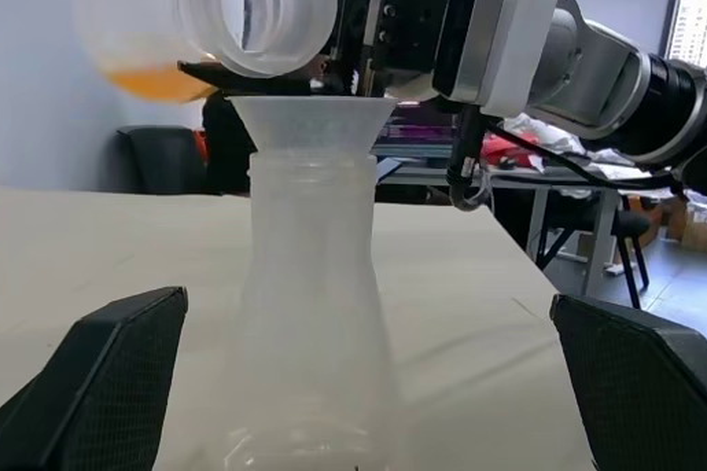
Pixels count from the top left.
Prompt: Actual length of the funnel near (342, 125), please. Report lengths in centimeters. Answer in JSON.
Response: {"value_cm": 4.2}

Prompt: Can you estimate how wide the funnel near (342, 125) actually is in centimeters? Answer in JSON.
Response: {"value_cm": 1.5}

